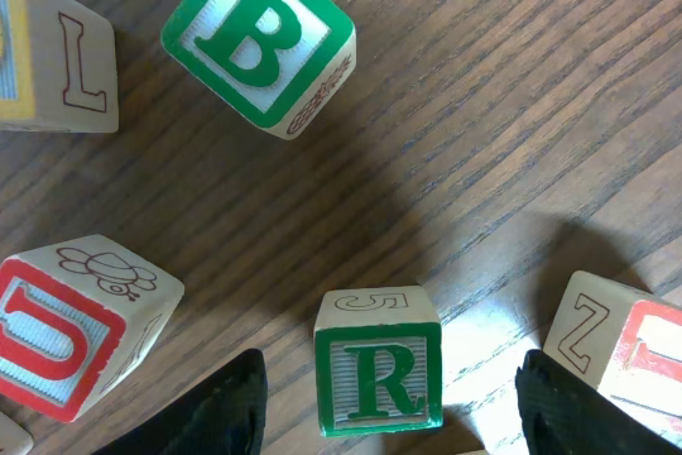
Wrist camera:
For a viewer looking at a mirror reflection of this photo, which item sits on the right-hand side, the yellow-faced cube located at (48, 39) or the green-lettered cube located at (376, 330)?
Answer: The yellow-faced cube
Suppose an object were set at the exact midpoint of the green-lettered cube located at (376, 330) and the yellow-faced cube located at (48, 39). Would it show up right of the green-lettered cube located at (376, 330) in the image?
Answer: No
